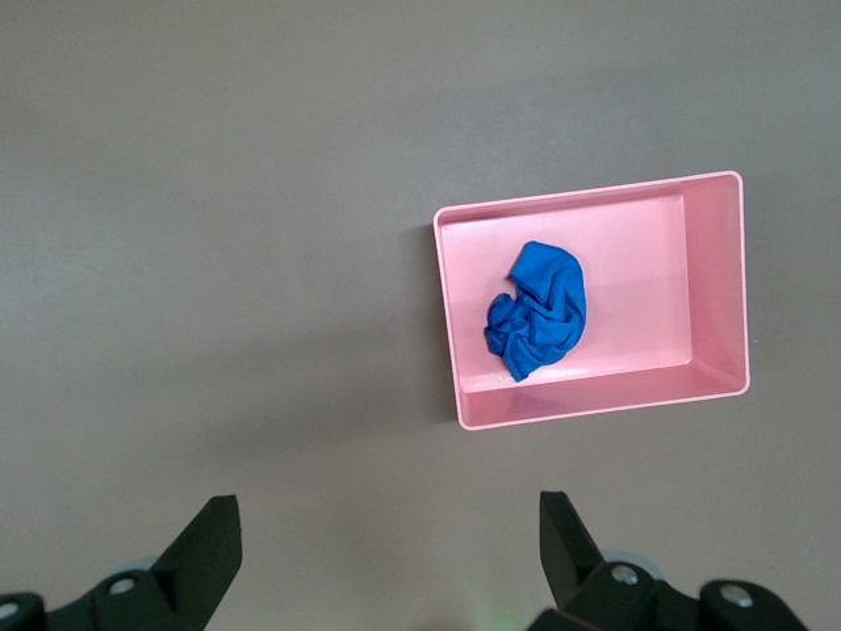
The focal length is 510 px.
<question>Determine the length of the blue cloth.</question>
<answer>15.8cm</answer>
<question>How far off is the blue cloth from whoever took this picture?</question>
<answer>60.0cm</answer>
<question>How wide do my fingers need to spread to hold the blue cloth?</question>
<answer>10.5cm</answer>
<question>Find the depth of the pink bin.</question>
<answer>62.3cm</answer>
<question>What's the spatial distance between the pink bin at pixel x=659, y=246 and the blue cloth at pixel x=532, y=329?</question>
<answer>19.2cm</answer>
